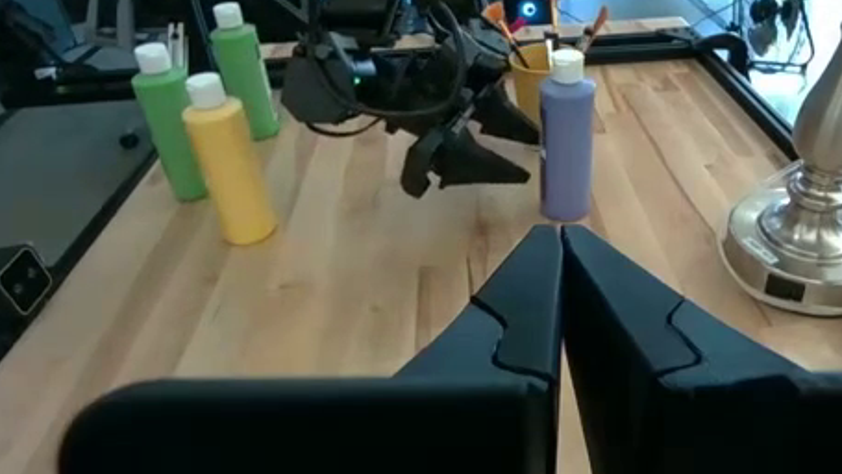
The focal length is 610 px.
If this photo were cut into a left photo and a right photo, which one, left or right, would the green bottle at (234, 36) mostly be missing from?
a. right b. left
Answer:
a. right
If this picture were projected onto a screen, which side would the blue bottle at (567, 89) be on for the audience in front: left or right?
a. right b. left
Answer:
a. right
From which side should air be blown at the yellow paint bottle at (213, 117) to move it away from the photo's middle, right or left?
a. left b. right
Answer:
b. right
After rotating the frame by 180°, which direction from the blue bottle at (567, 89), left or right, would you look to find the green bottle at (234, 36)?
a. right b. left
Answer:
a. right
